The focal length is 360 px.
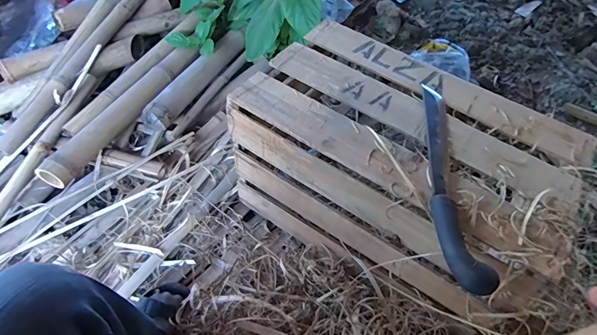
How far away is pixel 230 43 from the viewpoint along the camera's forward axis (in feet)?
3.948

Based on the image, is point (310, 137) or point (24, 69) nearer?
point (310, 137)

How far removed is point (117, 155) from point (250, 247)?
0.433m

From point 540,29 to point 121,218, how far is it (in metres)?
1.752

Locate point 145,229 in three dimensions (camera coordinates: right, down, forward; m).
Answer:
(-0.370, 0.150, 0.861)

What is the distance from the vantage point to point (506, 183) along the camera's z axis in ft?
1.855

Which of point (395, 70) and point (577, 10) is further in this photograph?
point (577, 10)

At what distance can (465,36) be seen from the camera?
1446mm

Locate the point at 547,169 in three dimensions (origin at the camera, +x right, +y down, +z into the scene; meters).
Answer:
(0.416, 0.003, 0.595)

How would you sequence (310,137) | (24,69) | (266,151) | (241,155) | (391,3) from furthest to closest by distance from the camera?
(391,3) > (24,69) > (241,155) > (266,151) > (310,137)

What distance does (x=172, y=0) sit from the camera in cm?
134.0

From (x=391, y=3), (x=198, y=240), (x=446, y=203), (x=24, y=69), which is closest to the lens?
(x=446, y=203)

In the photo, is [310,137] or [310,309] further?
[310,309]

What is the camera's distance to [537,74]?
1.339 metres

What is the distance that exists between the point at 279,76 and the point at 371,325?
0.522 metres

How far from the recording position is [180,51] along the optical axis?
114.2 centimetres

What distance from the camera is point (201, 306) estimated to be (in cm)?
74.9

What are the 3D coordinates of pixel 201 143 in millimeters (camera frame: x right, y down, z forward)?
(-282, -71, 1033)

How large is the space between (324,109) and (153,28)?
0.864 meters

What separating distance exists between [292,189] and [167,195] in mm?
382

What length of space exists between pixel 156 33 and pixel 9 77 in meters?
0.445

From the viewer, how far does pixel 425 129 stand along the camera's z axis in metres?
0.630

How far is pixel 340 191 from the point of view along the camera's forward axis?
632 millimetres
